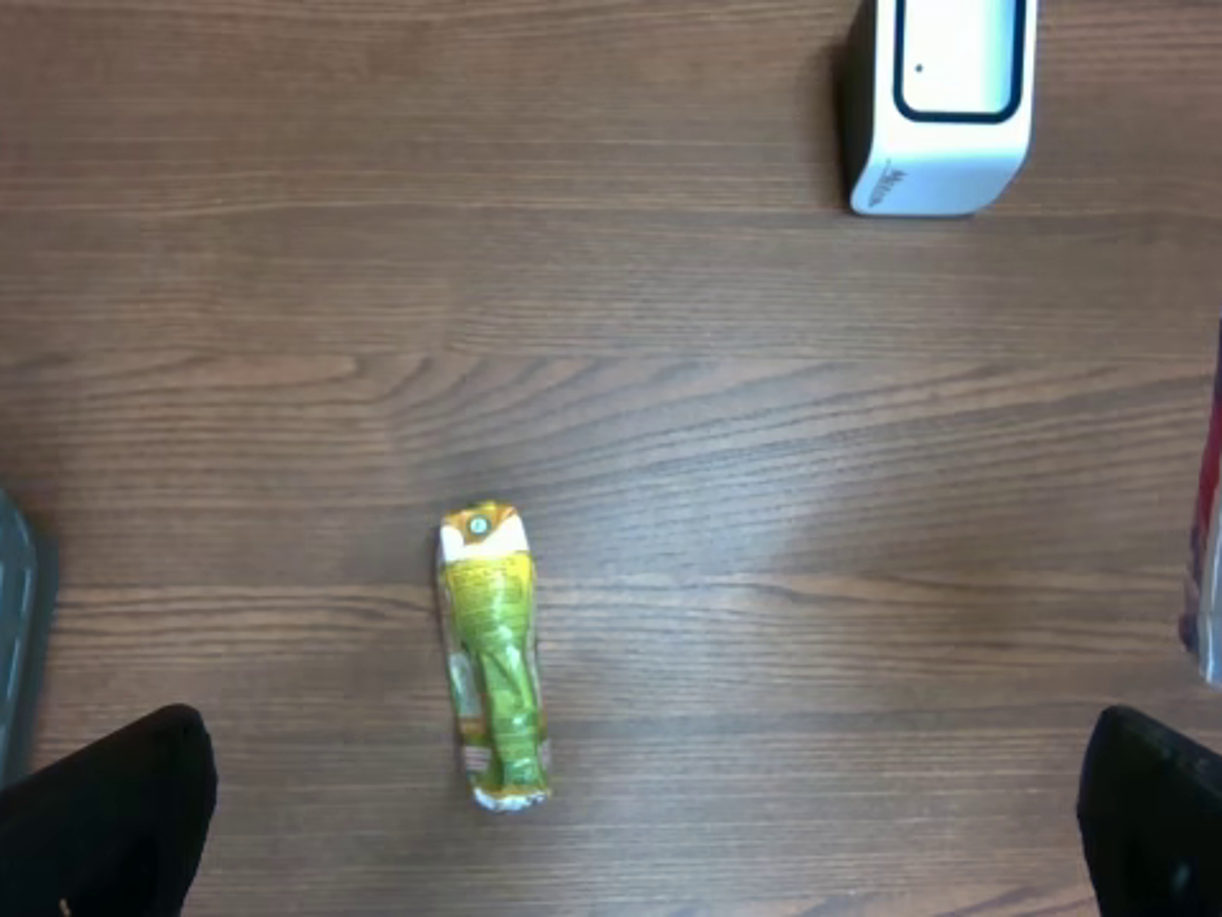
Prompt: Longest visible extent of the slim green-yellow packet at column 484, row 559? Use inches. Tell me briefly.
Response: In real life, the slim green-yellow packet at column 484, row 559 is about 5.4 inches long.

